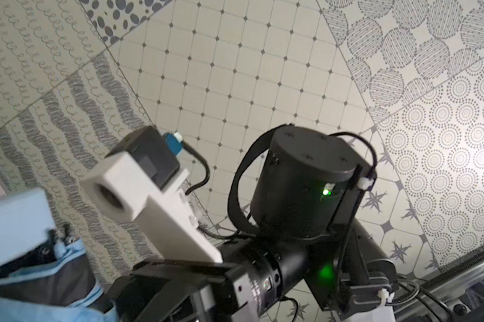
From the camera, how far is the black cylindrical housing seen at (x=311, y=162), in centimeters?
around 23.2 cm
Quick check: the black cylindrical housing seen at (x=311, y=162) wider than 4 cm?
yes
